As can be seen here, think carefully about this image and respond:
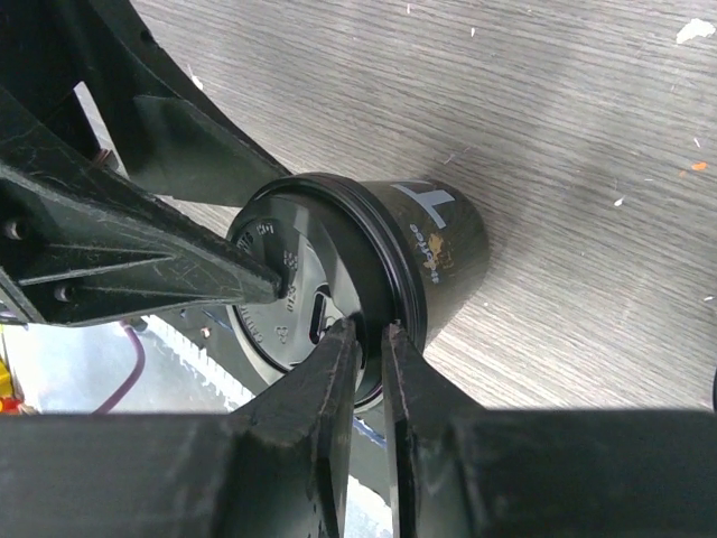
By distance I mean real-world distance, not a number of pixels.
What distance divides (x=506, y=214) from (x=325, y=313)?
0.350 feet

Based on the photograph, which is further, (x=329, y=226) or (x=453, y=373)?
(x=453, y=373)

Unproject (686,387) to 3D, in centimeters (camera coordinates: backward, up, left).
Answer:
(-19.4, -4.9, -13.6)

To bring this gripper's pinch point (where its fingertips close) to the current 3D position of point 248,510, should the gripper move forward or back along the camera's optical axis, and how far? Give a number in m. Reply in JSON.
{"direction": "back", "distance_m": 0.105}

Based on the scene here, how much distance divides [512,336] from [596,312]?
0.043 m

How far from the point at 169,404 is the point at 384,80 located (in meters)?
0.378

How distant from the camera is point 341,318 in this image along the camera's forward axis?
0.146 meters

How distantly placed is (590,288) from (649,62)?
9.1 centimetres

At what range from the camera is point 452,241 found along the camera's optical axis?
185 mm

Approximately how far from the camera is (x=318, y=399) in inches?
3.40

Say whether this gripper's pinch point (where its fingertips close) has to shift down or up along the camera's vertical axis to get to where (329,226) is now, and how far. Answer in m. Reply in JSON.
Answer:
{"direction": "up", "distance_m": 0.033}

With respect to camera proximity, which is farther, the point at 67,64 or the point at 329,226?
the point at 67,64

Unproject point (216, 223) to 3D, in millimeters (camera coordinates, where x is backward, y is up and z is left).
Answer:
(-357, 33, 102)

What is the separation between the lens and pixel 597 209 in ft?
0.645

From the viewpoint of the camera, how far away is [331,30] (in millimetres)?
252

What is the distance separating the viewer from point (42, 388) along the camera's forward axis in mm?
719

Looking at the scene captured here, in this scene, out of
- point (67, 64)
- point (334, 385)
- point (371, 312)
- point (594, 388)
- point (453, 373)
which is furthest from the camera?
point (453, 373)

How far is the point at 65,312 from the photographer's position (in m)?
0.171

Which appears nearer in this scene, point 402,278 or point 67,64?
point 402,278

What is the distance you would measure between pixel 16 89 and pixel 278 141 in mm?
156

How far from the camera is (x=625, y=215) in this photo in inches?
7.50

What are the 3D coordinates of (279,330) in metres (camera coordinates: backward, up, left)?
(-0.179, -0.022, 0.029)

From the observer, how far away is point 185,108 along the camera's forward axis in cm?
17.9

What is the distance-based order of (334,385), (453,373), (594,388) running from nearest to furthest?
(334,385), (594,388), (453,373)

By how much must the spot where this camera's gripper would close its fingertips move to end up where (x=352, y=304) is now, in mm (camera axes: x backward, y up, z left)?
(1, 9, 5)

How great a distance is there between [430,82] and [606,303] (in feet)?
0.419

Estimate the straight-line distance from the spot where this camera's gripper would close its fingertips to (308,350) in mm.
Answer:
31
